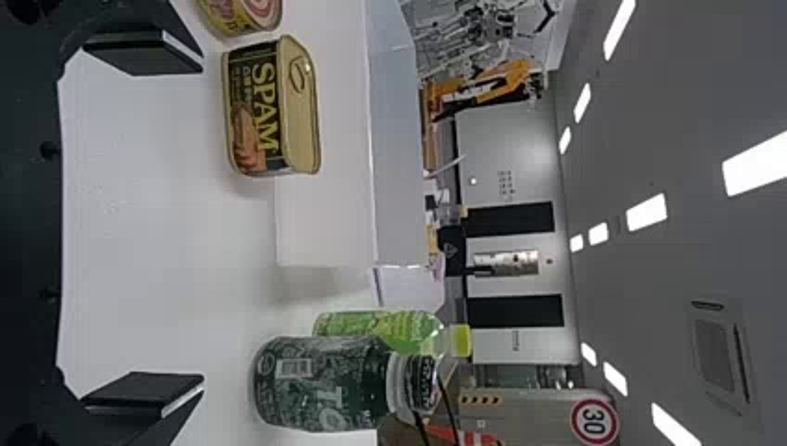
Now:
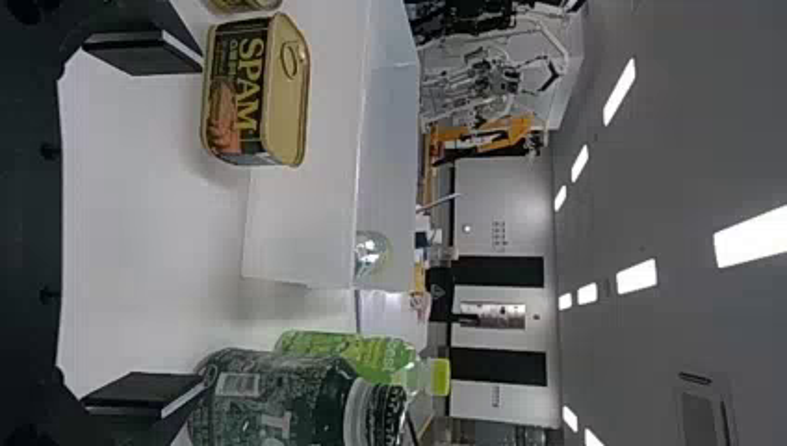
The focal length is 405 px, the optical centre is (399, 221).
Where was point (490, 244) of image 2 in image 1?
[498, 194]
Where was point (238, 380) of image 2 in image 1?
[293, 364]
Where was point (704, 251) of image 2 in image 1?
[712, 181]
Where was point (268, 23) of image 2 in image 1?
[275, 47]
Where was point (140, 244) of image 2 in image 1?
[198, 264]
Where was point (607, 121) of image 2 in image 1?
[608, 56]
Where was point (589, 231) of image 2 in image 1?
[596, 171]
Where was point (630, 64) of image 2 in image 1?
out of view
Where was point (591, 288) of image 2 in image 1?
[601, 228]
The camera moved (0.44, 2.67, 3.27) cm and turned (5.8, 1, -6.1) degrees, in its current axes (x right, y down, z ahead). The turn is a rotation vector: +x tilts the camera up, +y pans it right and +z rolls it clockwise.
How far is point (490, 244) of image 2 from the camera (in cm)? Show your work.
Match in image 1: (498, 194)
Lens distortion: small
Without the rotation = (498, 194) rotated by (-5.8, -1, 6.1) degrees = (491, 245)
Disparity in x = 491 - 490 = 1 px, too small to triangulate
Depth ~ 928.6 cm
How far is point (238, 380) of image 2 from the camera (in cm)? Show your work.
Match in image 1: (293, 364)
Lens distortion: small
Without the rotation = (293, 364) rotated by (-5.8, -1, 6.1) degrees = (263, 400)
Disparity in x = 263 - 238 = 25 px
Pixels from centre = 263 - 399 = -136 px
Depth = (focal length * move right - pixels from centre * move ahead) / disparity = (405 * 0.44 - (-136) * 3.27) / 25 = (178.2 - (-444.72)) / 25 = 622.92 / 25 = 24.9 cm
